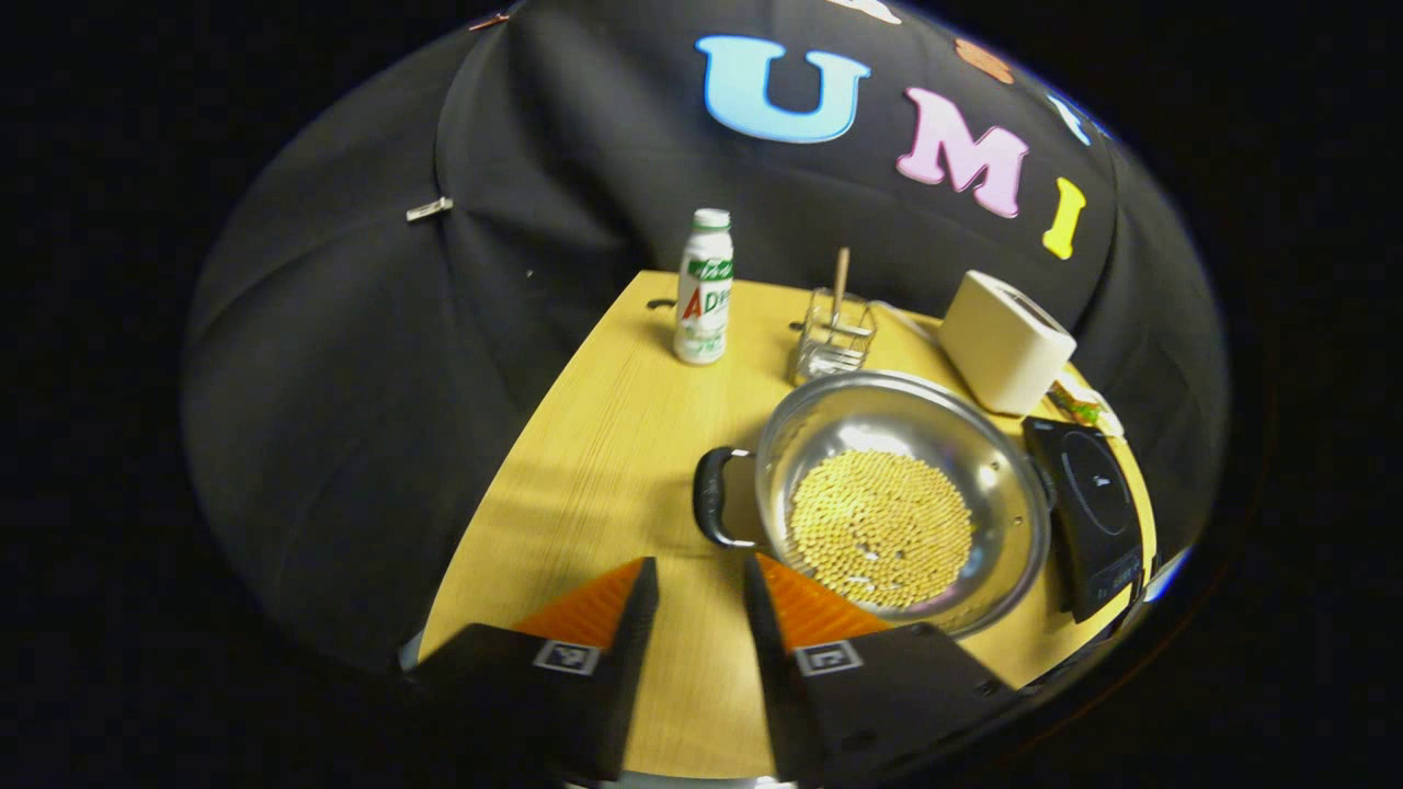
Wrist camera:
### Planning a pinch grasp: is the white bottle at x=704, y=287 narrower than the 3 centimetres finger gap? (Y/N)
N

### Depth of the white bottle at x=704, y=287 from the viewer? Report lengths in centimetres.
34.8 centimetres

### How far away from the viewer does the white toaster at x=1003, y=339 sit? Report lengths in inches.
14.7 inches

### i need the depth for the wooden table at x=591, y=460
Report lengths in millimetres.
295 millimetres

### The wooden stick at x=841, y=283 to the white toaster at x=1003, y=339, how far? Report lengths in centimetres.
27.2 centimetres

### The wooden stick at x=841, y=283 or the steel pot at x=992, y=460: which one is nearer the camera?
the steel pot

